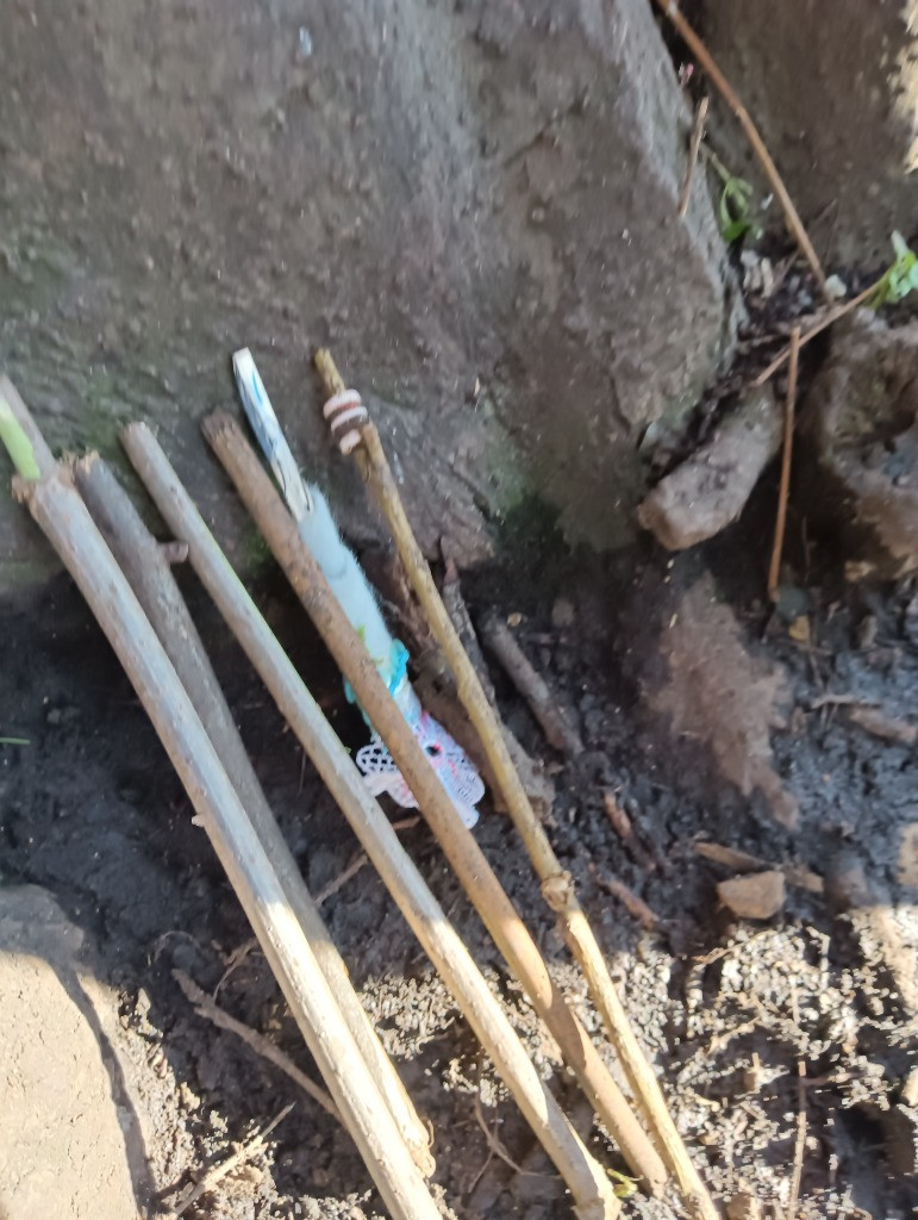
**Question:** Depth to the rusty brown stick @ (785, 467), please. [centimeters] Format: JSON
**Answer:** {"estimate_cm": 39.2}

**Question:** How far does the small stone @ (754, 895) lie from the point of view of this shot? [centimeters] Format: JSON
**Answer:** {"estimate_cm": 38.5}

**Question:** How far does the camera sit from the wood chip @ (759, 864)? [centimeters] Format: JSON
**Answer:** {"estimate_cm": 39.4}

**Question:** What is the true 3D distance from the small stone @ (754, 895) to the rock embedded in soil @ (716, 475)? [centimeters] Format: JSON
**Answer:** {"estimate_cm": 13.4}

